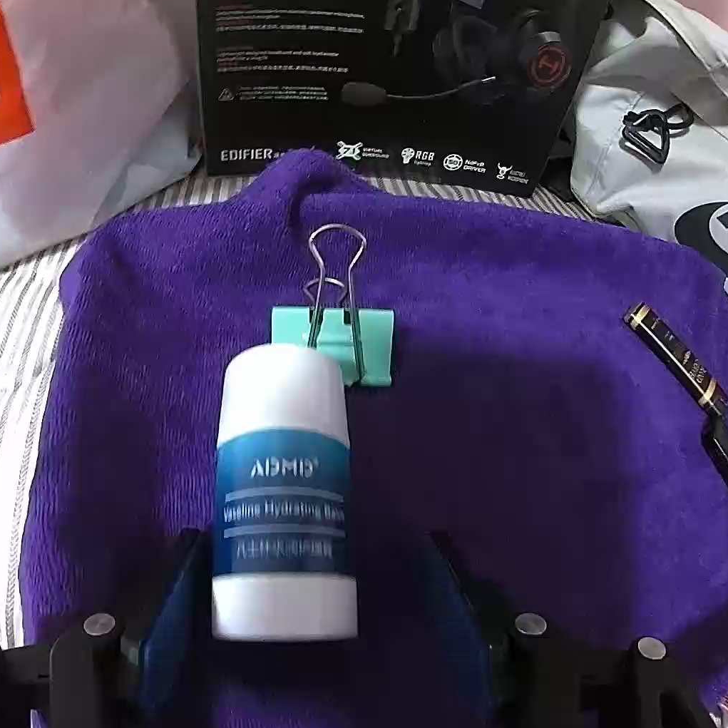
Checking the green binder clip against the balm tube, the farther from the camera turns out to be the green binder clip.
In reality, the balm tube is 33 mm wide.
The camera depth at the purple towel is 150 mm.
